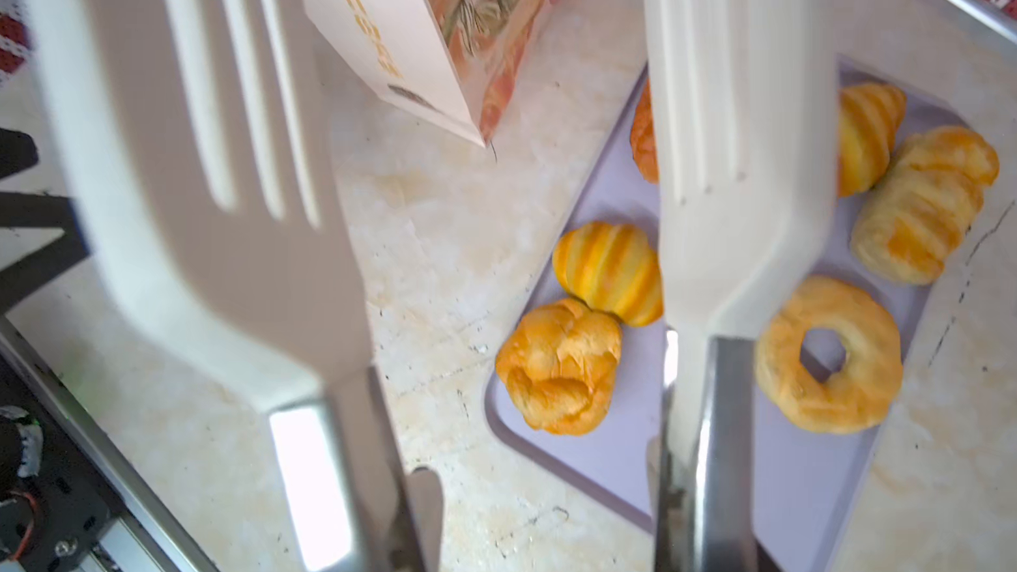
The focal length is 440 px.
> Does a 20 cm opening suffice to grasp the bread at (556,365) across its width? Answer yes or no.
Yes.
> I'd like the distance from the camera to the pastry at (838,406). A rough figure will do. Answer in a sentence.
Its depth is about 30 cm.
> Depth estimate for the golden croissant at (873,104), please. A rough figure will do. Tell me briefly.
Roughly 32 cm from the viewpoint.
